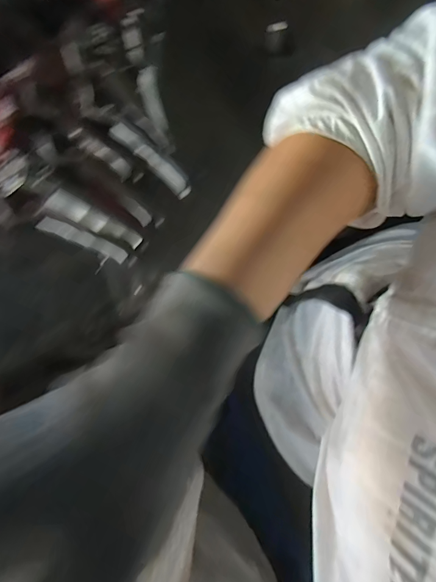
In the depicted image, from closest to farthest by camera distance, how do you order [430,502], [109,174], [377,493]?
1. [430,502]
2. [377,493]
3. [109,174]

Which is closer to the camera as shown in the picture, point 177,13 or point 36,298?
point 36,298

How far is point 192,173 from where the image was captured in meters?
0.432

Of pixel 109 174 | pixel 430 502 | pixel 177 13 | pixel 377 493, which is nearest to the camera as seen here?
pixel 430 502

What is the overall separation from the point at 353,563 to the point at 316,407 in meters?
0.137

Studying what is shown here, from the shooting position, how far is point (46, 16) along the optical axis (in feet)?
1.343

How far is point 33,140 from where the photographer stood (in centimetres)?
39.2

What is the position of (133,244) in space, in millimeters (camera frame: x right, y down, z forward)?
(-96, -57, 407)

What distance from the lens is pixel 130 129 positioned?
39.5 cm

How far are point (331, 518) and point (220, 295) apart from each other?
0.632ft

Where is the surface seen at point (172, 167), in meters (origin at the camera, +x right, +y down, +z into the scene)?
(-0.053, -0.149, 0.407)

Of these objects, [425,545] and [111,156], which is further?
[111,156]

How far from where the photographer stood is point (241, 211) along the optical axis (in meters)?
0.176

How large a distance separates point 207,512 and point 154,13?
92.9 centimetres

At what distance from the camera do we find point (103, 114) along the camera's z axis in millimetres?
394

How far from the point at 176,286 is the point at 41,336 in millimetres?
313

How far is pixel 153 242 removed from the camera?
415mm

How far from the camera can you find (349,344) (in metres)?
0.320

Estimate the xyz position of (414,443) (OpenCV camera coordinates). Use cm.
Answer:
(10.0, 7.5, 19.1)

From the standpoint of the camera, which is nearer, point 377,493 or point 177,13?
point 377,493

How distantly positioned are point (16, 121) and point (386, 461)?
1.492 ft

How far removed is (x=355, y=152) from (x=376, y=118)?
0.78 inches

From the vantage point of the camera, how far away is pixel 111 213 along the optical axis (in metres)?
0.398
